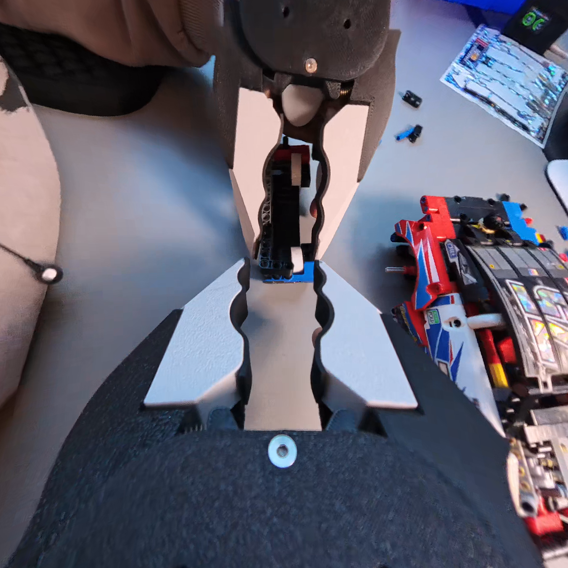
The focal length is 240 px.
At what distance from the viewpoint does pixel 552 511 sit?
0.488 feet

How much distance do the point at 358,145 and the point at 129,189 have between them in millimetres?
178

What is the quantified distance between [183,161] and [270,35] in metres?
0.126

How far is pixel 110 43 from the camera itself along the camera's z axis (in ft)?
0.638

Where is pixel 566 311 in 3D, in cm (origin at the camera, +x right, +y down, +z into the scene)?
(17.0, 1.6, 14.3)

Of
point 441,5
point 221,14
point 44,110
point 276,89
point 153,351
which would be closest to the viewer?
point 153,351

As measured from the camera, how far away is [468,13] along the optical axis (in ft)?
1.270

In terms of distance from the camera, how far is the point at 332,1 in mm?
112

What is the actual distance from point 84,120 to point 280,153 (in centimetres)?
17.2

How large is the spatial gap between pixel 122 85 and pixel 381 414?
11.81 inches

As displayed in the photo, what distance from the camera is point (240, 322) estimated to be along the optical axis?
10.5 cm

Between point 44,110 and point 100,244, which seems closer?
point 100,244

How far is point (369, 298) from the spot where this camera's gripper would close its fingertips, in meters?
0.092

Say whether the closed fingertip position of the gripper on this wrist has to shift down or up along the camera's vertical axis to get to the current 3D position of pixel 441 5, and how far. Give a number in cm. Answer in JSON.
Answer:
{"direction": "up", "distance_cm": 42.9}

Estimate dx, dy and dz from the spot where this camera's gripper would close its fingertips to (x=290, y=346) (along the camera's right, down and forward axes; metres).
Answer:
(0.005, 0.061, 0.026)

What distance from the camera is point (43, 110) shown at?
0.202 meters

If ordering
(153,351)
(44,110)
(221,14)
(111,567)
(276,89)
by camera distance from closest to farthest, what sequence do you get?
1. (111,567)
2. (153,351)
3. (276,89)
4. (221,14)
5. (44,110)

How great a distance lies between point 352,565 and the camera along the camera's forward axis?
0.120 feet

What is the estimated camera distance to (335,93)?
0.432ft

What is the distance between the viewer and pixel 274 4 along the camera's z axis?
111 millimetres

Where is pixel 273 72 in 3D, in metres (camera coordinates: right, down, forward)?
(-0.006, -0.118, 0.133)

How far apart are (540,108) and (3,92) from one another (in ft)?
1.918

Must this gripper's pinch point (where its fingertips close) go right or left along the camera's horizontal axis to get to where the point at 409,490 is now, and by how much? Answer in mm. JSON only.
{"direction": "right", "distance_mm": 23}

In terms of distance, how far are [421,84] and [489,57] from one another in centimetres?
15.4

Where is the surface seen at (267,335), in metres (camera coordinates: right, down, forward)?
(-0.012, 0.038, 0.178)

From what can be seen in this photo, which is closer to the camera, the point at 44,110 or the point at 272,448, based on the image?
the point at 272,448

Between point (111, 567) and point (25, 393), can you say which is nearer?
point (111, 567)
